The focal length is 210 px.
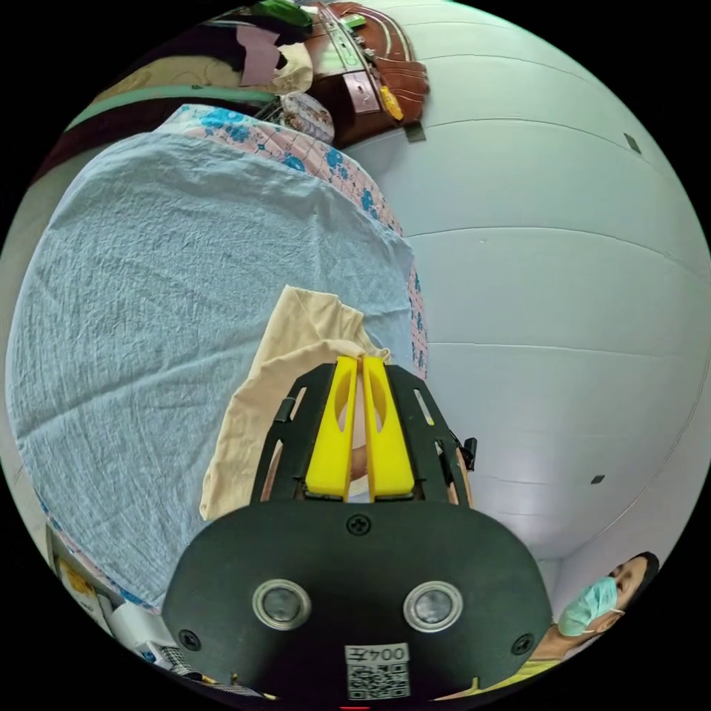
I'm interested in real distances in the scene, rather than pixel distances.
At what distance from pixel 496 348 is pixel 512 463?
39.48 inches

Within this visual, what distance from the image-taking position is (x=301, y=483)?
0.061 m

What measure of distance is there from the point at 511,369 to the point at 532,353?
0.154 meters

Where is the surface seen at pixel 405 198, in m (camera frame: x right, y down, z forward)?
(0.241, -0.849, 0.872)

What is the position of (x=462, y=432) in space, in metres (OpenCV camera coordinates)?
(0.755, 0.510, 1.363)

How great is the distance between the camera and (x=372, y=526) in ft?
0.150

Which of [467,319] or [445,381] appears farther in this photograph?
[445,381]

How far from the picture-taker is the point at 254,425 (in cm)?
27.2

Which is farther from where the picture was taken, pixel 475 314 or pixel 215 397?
pixel 475 314

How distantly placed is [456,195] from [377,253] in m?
0.661

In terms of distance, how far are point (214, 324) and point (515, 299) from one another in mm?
1185

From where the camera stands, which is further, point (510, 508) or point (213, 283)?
point (510, 508)

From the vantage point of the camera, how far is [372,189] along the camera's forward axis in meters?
0.554

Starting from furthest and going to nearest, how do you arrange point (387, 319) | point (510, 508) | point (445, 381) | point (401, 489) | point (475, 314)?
point (510, 508)
point (445, 381)
point (475, 314)
point (387, 319)
point (401, 489)

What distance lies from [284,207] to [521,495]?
245.3 centimetres

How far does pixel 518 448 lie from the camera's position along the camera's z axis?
118.2 centimetres

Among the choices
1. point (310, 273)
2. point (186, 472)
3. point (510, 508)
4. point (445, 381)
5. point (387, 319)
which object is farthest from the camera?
point (510, 508)

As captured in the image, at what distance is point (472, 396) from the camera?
120.6 cm

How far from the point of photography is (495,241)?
0.776m

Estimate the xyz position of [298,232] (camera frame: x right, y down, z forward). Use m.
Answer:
(-0.108, -0.231, 0.321)

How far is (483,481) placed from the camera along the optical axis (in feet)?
4.846

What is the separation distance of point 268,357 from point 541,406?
1467mm

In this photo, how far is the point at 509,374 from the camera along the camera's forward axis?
1.026m
